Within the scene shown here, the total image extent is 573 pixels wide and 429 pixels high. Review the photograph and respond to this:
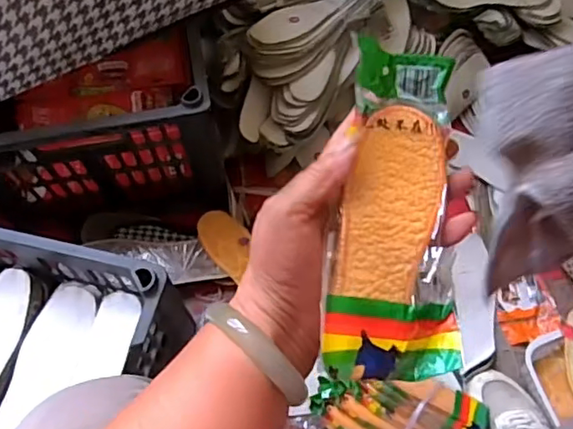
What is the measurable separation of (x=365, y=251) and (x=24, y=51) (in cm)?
51.1

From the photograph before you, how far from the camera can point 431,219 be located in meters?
0.33

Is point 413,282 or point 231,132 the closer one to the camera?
point 413,282

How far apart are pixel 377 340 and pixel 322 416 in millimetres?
464

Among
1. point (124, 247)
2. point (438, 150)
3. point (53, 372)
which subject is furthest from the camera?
point (124, 247)

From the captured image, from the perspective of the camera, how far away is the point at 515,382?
798 mm

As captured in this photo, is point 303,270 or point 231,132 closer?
point 303,270

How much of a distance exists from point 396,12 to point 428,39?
0.229ft

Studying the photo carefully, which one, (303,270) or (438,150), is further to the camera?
(438,150)

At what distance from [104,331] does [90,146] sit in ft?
0.81

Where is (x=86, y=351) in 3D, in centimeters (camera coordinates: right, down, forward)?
(-22.2, 15.2, 62.8)

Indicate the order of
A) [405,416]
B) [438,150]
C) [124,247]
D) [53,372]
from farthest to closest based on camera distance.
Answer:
[124,247] → [405,416] → [53,372] → [438,150]

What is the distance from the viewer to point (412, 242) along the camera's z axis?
1.050 feet

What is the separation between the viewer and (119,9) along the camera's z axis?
654 millimetres

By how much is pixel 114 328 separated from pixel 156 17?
37.6 cm

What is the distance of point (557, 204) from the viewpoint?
0.26 m

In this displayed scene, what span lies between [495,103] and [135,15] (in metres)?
0.51

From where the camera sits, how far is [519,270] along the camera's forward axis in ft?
1.04

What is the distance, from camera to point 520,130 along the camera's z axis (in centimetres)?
28.4

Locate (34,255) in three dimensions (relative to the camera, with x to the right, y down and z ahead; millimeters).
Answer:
(-286, 47, 644)

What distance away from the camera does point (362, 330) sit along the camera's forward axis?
303 millimetres

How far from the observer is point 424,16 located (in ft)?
3.31

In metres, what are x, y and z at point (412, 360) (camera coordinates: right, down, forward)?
(0.069, 0.080, 0.310)
